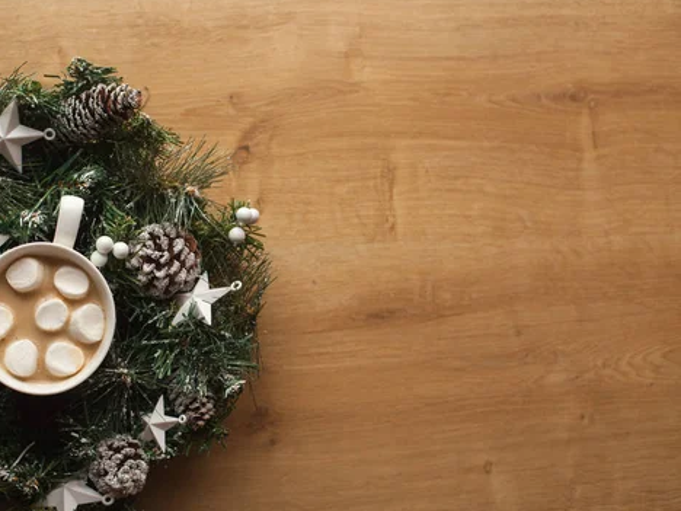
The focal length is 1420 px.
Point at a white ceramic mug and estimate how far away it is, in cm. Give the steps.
Location: (44, 251)
Endpoints: (18, 390), (73, 197)
Size in pixels = √((73 − 18)² + (390 − 197)²) = 201 px
Actual size ≈ 12.1 cm
Distance from the camera = focal length × actual size ÷ size in pixels = 1420 × 12.1 ÷ 201 = 85.5 cm
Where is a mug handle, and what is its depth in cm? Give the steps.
Location: (69, 220)
Endpoints: (63, 246), (73, 195)
Size in pixels = √((73 − 63)² + (246 − 195)²) = 52 px
Actual size ≈ 3.1 cm
Distance from the camera = focal length × actual size ÷ size in pixels = 1420 × 3.1 ÷ 52 = 84.7 cm
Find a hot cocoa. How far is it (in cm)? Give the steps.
Location: (42, 319)
Endpoints: (29, 256), (54, 380)
Size in pixels = √((54 − 29)² + (380 − 256)²) = 126 px
Actual size ≈ 7.6 cm
Distance from the camera = focal length × actual size ÷ size in pixels = 1420 × 7.6 ÷ 126 = 85.7 cm
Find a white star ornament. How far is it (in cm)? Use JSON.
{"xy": [9, 136], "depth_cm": 86.6}
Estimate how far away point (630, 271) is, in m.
1.002
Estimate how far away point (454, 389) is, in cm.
97.7
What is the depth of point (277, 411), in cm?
95.9
